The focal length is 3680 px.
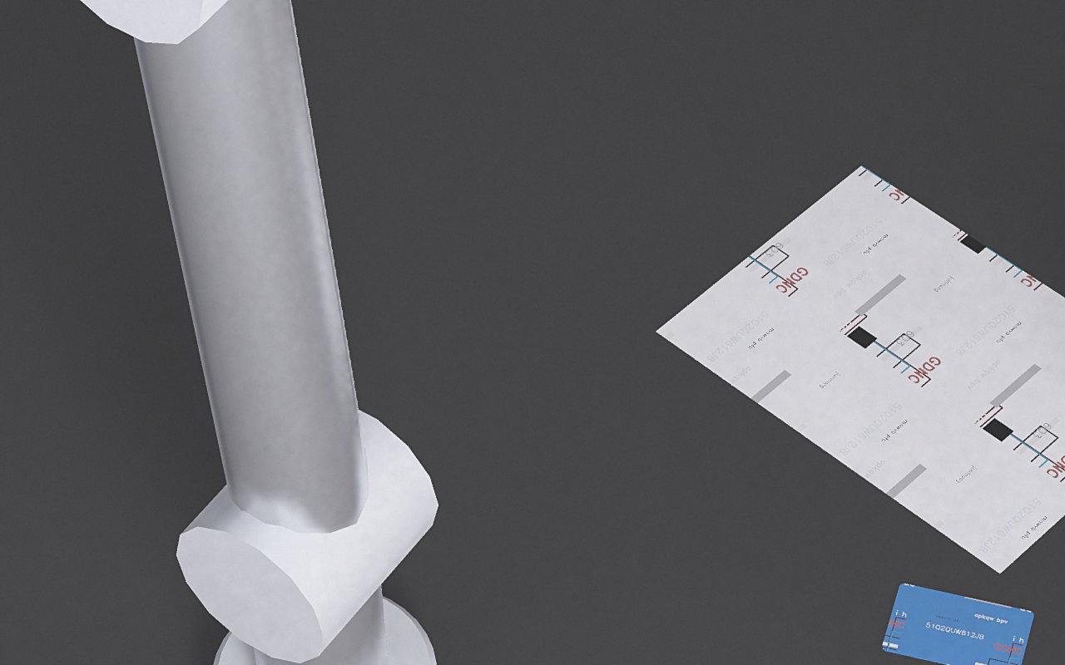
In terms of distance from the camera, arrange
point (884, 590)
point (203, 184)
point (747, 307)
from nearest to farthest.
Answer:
point (203, 184) → point (884, 590) → point (747, 307)

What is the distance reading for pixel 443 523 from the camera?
7.742 feet

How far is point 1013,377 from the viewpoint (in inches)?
95.63

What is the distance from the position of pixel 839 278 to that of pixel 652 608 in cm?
30.6

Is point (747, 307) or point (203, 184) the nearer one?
point (203, 184)

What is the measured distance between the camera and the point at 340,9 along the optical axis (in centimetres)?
267.3

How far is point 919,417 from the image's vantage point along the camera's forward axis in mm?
2408

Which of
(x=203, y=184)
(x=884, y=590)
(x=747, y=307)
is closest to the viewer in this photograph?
(x=203, y=184)

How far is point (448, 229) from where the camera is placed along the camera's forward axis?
252.9 cm

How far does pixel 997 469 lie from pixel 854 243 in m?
0.215

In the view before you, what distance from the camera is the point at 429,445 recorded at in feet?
7.883

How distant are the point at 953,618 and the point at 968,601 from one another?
0.017 meters

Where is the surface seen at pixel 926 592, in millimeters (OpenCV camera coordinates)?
(248, 164, 2314)

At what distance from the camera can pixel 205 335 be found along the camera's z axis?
1.976 m

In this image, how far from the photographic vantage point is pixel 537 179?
2.557 metres

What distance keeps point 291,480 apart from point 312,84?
63.6 centimetres

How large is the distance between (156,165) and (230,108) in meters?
0.745

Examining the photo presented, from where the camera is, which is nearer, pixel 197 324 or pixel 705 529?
pixel 197 324

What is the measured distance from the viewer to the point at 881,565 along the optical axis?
7.643ft

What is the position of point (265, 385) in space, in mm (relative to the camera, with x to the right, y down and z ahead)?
(-144, 29, 1986)

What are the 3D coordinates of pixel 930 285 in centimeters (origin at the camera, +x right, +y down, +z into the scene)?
(26.9, -3.2, 248.4)

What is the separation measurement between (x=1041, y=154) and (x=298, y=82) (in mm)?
843

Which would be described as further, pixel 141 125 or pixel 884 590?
pixel 141 125
